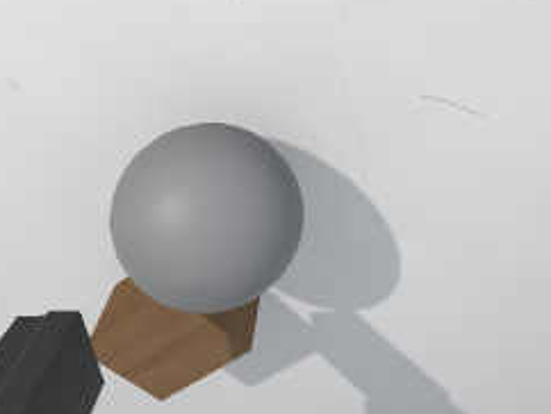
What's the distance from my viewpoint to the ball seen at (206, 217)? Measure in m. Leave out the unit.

0.105

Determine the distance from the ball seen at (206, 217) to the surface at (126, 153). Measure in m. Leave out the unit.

0.046

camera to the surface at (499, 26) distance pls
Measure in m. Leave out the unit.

0.111

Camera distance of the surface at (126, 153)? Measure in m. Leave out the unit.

0.142

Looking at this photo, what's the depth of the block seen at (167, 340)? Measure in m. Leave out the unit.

0.147

